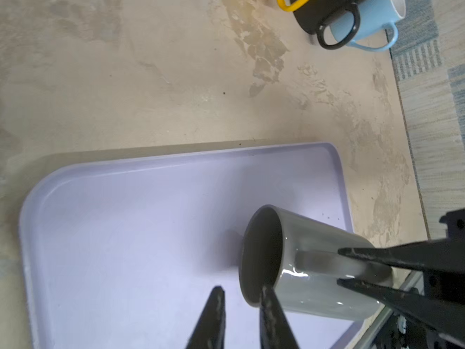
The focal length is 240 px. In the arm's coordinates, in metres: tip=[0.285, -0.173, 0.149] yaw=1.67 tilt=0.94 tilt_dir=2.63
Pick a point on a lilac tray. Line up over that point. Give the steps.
Lilac tray: at (133, 228)
Going straight down, the gripper lands at: (151, 265)
Error right in the image ~ -0.016 m
Error up in the image ~ 0.028 m
Image right, in the arm's axes = (cos(yaw), sin(yaw)) = (cos(1.67), sin(1.67)) = (-0.099, 0.995)
Image up, in the arm's axes = (-sin(yaw), cos(yaw)) = (-0.995, -0.099)
Move = error right * image right + error up * image up = -0.016 * (-0.099, 0.995) + 0.028 * (-0.995, -0.099) = (-0.026, -0.019) m
Goal = tip + move = (0.285, -0.173) + (-0.026, -0.019) = (0.259, -0.192) m
Length of the move = sqrt((-0.026)**2 + (-0.019)**2) = 0.032 m
Lined up already (within 0.02 m)? 0.032 >= 0.02, so no
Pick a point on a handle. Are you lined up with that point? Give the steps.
Handle: at (288, 8)
Going straight down, the gripper lands at: (151, 265)
Error right in the image ~ 0.138 m
Error up in the image ~ 0.295 m
Image right, in the arm's axes = (cos(yaw), sin(yaw)) = (cos(1.67), sin(1.67)) = (-0.099, 0.995)
Image up, in the arm's axes = (-sin(yaw), cos(yaw)) = (-0.995, -0.099)
Move = error right * image right + error up * image up = 0.138 * (-0.099, 0.995) + 0.295 * (-0.995, -0.099) = (-0.307, 0.108) m
Goal = tip + move = (0.285, -0.173) + (-0.307, 0.108) = (-0.022, -0.065) m
Length of the move = sqrt((-0.307)**2 + 0.108**2) = 0.325 m
Lined up (within 0.02 m)? 0.325 >= 0.02, so no
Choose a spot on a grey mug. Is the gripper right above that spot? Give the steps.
Grey mug: at (290, 259)
Going straight down, the gripper lands at: (151, 265)
Error right in the image ~ 0.081 m
Error up in the image ~ 0.005 m
Image right, in the arm's axes = (cos(yaw), sin(yaw)) = (cos(1.67), sin(1.67)) = (-0.099, 0.995)
Image up, in the arm's axes = (-sin(yaw), cos(yaw)) = (-0.995, -0.099)
Move = error right * image right + error up * image up = 0.081 * (-0.099, 0.995) + 0.005 * (-0.995, -0.099) = (-0.013, 0.080) m
Goal = tip + move = (0.285, -0.173) + (-0.013, 0.080) = (0.272, -0.093) m
Length of the move = sqrt((-0.013)**2 + 0.080**2) = 0.081 m
Lined up (within 0.02 m)? 0.081 >= 0.02, so no
